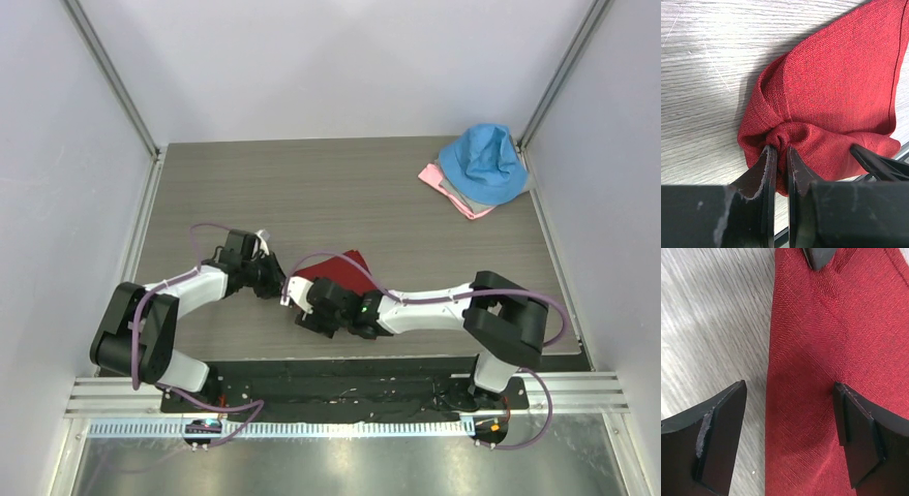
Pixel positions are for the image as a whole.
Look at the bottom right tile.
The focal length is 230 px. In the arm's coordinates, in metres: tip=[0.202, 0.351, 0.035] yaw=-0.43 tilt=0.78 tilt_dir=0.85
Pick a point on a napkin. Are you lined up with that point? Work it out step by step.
Napkin: at (868, 339)
Where the gripper would land if it went straight down: (788, 387)
Gap right in the picture ≈ 0.068 m
Gap up in the picture ≈ 0.031 m
Picture right, in the arm's axes = (cos(yaw), sin(yaw)) = (cos(-0.43), sin(-0.43)) = (0.909, -0.417)
Picture up, in the arm's axes = (-sin(yaw), cos(yaw)) = (0.417, 0.909)
Move = gap right * picture right + gap up * picture up = 0.068 * (0.909, -0.417) + 0.031 * (0.417, 0.909) = (0.075, 0.000) m
Goal = tip + move = (0.202, 0.351) + (0.075, 0.000) = (0.277, 0.351) m
Distance to move = sqrt(0.075^2 + 0.000^2) = 0.075 m
Lined up (within 0.02 m)? 0.075 >= 0.02, so no
